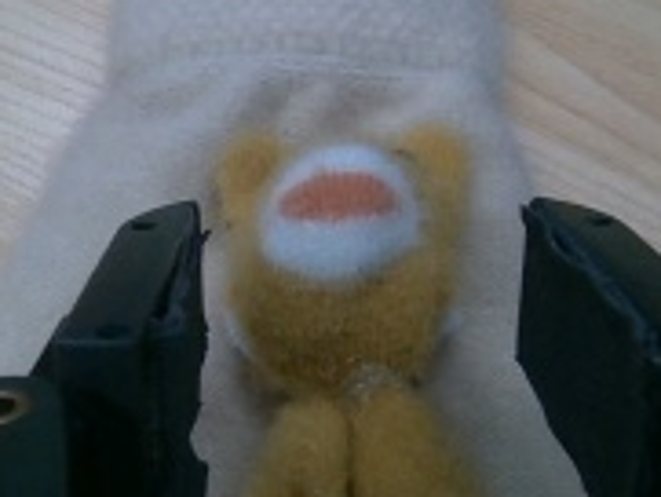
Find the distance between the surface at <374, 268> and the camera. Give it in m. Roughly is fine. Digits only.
0.11
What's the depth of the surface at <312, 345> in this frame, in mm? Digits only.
116
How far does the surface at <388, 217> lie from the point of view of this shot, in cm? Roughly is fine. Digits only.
12
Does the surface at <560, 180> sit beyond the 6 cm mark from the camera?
yes
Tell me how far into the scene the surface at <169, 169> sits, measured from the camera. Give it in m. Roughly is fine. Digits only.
0.13
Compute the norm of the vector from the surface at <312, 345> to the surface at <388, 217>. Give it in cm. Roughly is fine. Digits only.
2
